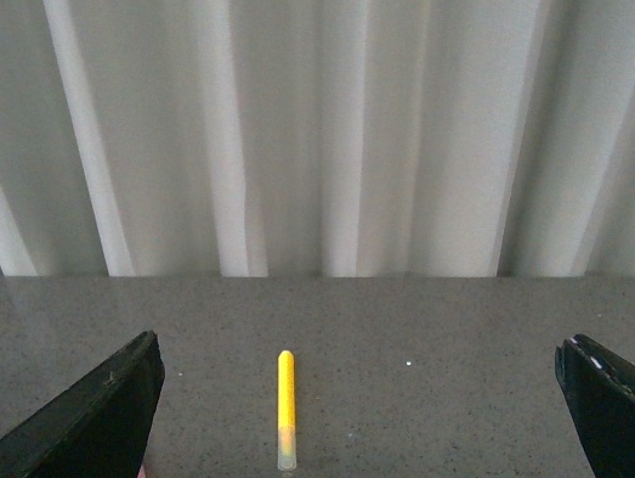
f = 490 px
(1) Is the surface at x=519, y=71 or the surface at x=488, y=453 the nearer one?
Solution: The surface at x=488, y=453
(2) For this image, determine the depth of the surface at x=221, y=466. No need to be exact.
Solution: About 40 centimetres
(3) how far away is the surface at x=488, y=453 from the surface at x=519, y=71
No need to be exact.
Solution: About 38 centimetres
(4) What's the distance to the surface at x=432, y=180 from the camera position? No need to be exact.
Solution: About 63 centimetres
